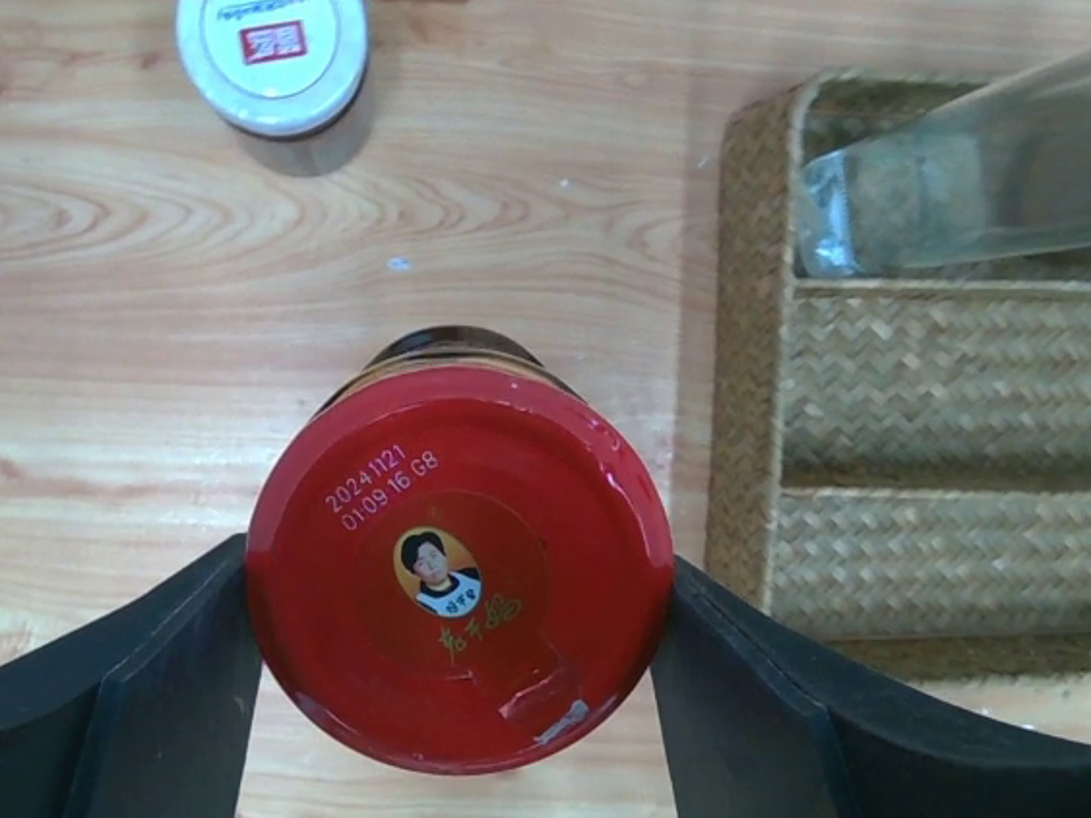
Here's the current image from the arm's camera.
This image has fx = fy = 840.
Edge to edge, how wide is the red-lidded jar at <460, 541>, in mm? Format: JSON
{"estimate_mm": 64}
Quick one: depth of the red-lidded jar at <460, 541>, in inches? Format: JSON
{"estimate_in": 5}
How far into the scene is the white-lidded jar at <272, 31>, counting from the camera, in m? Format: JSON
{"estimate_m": 0.27}
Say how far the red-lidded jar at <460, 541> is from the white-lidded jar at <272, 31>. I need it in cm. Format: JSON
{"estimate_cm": 22}
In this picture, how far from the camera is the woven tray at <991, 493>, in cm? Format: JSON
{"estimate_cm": 35}
